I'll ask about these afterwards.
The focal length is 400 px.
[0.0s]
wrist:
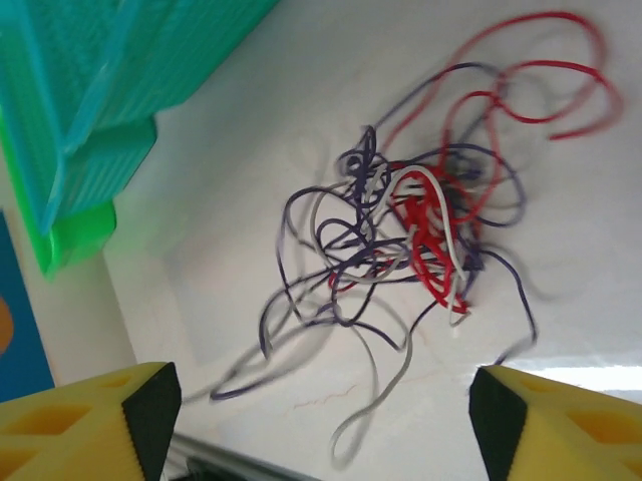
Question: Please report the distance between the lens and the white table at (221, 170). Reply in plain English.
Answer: It's about 34.6 centimetres away.

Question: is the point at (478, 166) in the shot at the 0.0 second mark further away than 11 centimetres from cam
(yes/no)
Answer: Yes.

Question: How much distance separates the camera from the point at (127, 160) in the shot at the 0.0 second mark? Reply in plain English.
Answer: About 43.9 centimetres from the camera.

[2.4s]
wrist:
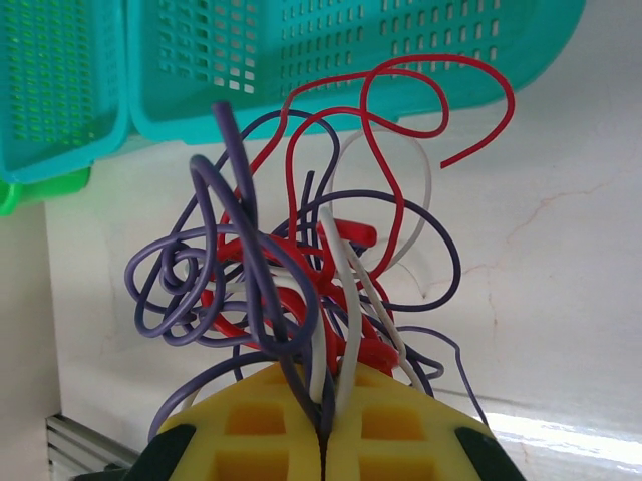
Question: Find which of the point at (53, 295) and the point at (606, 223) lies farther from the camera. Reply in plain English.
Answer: The point at (53, 295), it's more distant.

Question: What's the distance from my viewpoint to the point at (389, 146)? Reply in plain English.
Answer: I'd say 27.1 centimetres.

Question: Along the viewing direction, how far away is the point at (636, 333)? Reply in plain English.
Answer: It's roughly 19.7 centimetres from the lens.

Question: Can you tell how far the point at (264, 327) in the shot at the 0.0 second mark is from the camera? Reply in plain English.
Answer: It's 34.9 centimetres away.

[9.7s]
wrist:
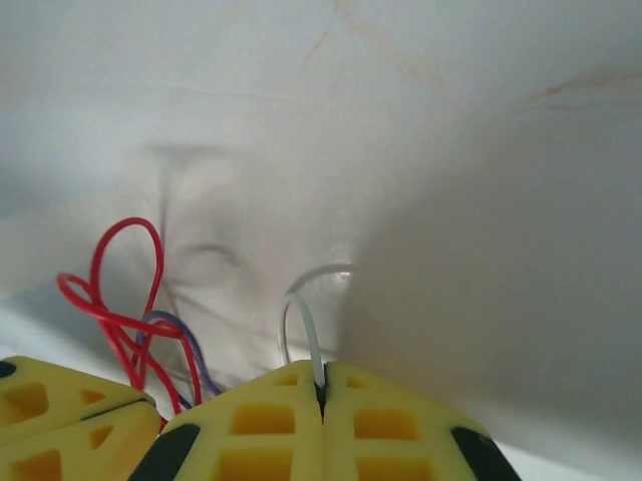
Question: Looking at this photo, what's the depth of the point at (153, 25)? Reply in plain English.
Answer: Looks like 8.8 centimetres.

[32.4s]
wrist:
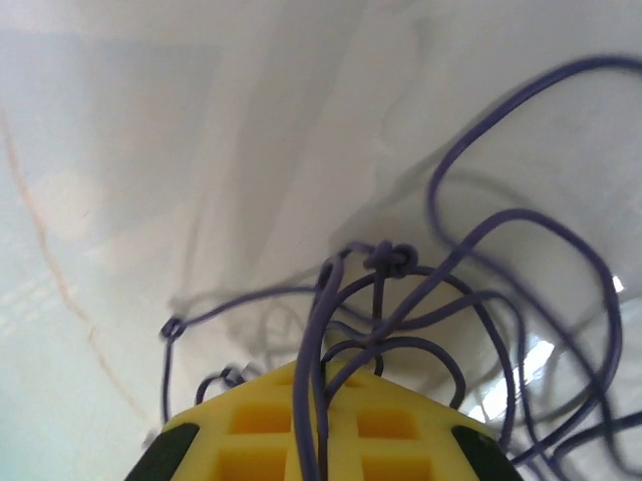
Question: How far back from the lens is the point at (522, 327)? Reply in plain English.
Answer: The camera is 7.8 centimetres from the point at (522, 327).

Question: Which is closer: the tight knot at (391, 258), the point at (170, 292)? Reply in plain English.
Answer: The tight knot at (391, 258) is closer to the camera.

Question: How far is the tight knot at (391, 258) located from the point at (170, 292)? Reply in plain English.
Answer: My estimate is 6.5 centimetres.

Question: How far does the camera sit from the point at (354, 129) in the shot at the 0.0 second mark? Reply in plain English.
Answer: 22.4 centimetres or so.

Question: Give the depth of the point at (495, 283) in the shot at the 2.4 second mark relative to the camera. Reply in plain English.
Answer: 23.5 centimetres or so.

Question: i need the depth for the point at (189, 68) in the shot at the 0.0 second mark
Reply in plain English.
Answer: 28.2 centimetres from the camera.

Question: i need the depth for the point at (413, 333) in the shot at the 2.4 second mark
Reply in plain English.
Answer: That's 26.8 centimetres.

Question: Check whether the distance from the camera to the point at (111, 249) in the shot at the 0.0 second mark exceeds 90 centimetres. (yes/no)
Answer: No.

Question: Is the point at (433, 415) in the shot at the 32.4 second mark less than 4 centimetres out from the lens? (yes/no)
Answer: No.

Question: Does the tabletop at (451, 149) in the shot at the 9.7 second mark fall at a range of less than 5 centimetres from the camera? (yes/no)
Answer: No.

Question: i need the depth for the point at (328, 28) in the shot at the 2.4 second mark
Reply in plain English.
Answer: Roughly 28.9 centimetres from the viewpoint.

